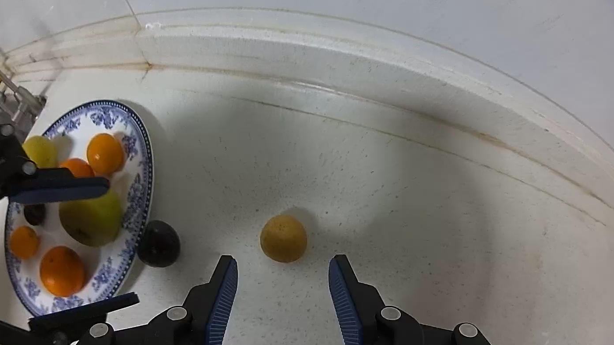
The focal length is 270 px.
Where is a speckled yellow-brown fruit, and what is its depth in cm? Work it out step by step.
Location: (282, 239)
Edge pixels: (283, 214), (283, 262)
Size in the image = 262 - 214 = 48 px
Physical size ~ 2.8 cm
Depth = focal length * physical size / size in the image = 270 * 2.8 / 48 = 15.8 cm
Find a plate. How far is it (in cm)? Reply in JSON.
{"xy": [108, 262], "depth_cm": 16.5}
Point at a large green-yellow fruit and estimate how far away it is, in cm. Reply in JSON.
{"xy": [91, 221], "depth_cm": 14.8}
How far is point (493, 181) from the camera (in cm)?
17.5
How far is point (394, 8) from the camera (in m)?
0.138
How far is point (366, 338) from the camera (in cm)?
7.1
